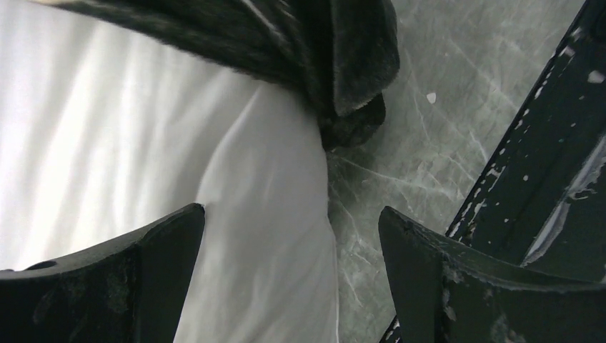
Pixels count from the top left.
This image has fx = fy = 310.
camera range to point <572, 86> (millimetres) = 266
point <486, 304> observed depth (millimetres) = 62
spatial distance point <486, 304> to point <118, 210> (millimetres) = 144
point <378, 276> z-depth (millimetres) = 302
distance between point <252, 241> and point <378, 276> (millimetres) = 181
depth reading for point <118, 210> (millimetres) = 140
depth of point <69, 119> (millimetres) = 135
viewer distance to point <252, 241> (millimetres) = 167
